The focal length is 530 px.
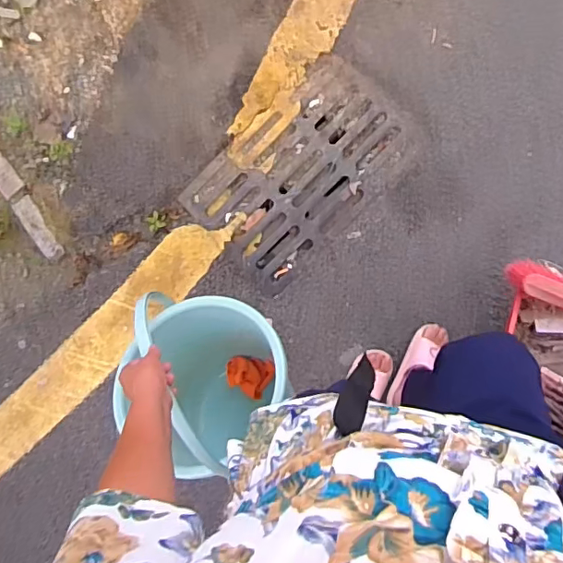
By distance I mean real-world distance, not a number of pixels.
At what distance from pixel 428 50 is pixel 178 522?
4.571 feet

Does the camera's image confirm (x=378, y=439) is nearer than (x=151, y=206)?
Yes

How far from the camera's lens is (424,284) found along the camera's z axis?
4.497ft

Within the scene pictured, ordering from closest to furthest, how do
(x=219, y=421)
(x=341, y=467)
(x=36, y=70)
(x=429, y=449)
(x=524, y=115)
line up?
(x=341, y=467), (x=429, y=449), (x=219, y=421), (x=524, y=115), (x=36, y=70)

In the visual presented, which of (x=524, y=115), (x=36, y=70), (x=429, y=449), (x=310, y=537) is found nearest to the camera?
(x=310, y=537)

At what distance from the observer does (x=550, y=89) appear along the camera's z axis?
53.09 inches

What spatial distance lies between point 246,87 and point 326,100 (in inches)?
8.71

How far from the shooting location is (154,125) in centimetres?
151.2

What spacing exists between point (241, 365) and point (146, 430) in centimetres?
57.8

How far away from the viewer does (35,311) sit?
5.061 ft

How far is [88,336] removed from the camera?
1470mm

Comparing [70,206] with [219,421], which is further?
[70,206]

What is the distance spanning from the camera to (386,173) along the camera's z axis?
1.436 metres

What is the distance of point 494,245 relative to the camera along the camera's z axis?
134.6cm

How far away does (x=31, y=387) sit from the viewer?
4.787ft

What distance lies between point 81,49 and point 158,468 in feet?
4.408

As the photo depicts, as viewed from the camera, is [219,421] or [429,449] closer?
[429,449]

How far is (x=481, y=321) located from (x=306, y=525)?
1174 millimetres

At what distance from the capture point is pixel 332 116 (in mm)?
1468

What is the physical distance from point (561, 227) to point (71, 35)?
1425 mm

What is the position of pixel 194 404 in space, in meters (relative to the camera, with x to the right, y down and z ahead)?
(-0.190, 0.268, 1.159)

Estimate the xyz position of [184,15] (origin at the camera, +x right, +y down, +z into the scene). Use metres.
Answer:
(-0.270, -0.739, 1.481)

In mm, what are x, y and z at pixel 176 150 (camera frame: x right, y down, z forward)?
(-288, -359, 1467)
